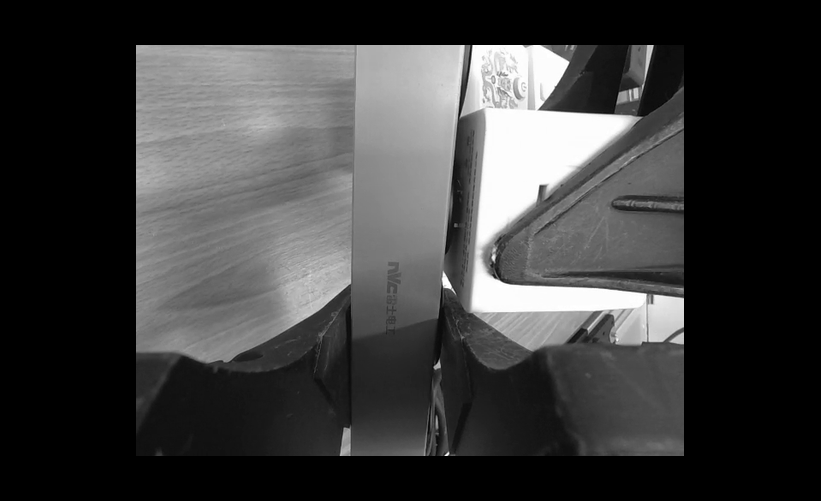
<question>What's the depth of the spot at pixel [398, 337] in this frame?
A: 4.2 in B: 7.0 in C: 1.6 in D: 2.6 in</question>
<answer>A</answer>
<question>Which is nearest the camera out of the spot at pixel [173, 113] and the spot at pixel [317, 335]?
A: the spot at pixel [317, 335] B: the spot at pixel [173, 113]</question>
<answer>A</answer>
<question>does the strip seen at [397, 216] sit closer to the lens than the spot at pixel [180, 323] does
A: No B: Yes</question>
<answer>B</answer>
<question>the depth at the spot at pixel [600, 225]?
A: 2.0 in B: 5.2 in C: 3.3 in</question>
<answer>C</answer>
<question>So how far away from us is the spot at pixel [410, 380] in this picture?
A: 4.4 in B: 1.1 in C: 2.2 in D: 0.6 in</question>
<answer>A</answer>
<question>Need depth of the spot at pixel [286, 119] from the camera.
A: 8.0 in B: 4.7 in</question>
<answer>A</answer>
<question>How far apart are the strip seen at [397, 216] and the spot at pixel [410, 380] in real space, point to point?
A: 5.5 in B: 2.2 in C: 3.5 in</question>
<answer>B</answer>
